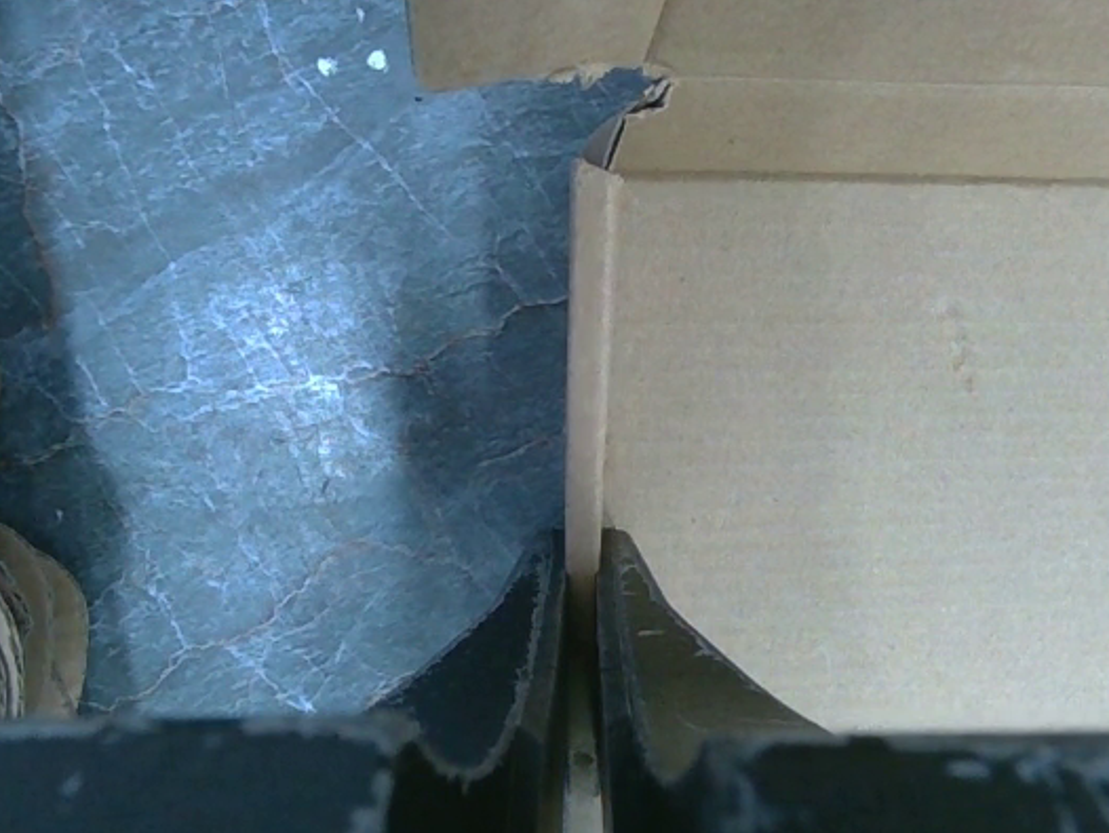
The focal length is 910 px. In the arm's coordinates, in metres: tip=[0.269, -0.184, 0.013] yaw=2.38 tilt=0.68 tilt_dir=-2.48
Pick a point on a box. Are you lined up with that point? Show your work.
Box: pixel (1023, 304)
Going straight down, the gripper lands at: (580, 547)
Gap right in the picture ~ 0.073 m
Gap up in the picture ~ 0.039 m
Picture right, in the arm's axes = (cos(yaw), sin(yaw)) = (cos(2.38), sin(2.38)) = (-0.724, 0.690)
Picture up, in the arm's axes = (-sin(yaw), cos(yaw)) = (-0.690, -0.724)
Move = gap right * picture right + gap up * picture up = 0.073 * (-0.724, 0.690) + 0.039 * (-0.690, -0.724) = (-0.080, 0.022) m
New position = tip + move = (0.269, -0.184) + (-0.080, 0.022) = (0.189, -0.162) m
Distance to move = sqrt((-0.080)**2 + 0.022**2) = 0.083 m
Lined up (within 0.02 m)? 0.083 >= 0.02, so no
